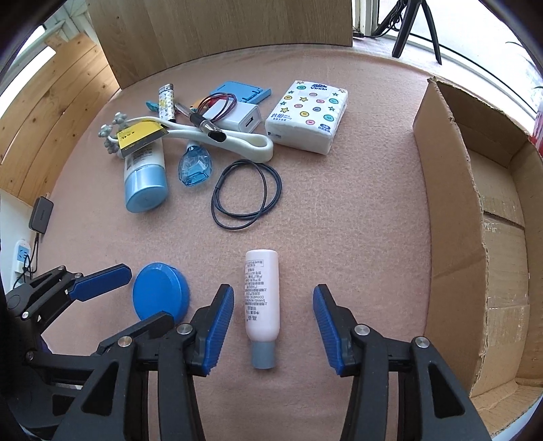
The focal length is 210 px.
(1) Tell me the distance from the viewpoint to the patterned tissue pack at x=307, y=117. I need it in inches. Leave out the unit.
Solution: 5.5
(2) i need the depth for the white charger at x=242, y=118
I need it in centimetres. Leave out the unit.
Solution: 16.1
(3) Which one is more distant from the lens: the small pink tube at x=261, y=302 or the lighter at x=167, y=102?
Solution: lighter
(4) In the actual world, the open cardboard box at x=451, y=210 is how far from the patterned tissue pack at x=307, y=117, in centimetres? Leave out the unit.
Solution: 12.1
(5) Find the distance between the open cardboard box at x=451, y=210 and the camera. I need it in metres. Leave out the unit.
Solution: 0.092
